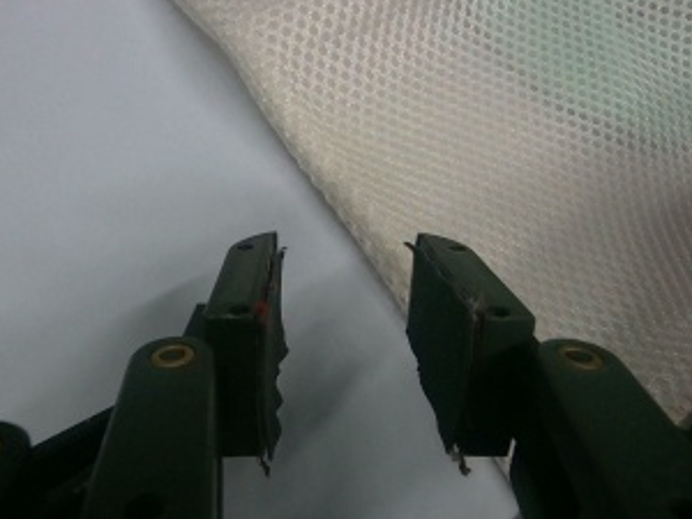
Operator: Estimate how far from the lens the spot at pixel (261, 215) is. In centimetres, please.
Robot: 14.0 centimetres
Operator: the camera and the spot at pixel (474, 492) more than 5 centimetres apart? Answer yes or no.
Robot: yes
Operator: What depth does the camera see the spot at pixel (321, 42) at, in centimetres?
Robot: 15.4 centimetres
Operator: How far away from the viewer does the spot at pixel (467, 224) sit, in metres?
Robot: 0.150 metres
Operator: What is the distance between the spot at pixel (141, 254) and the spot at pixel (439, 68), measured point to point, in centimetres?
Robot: 11.2 centimetres
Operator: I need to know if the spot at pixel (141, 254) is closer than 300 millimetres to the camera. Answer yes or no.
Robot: yes
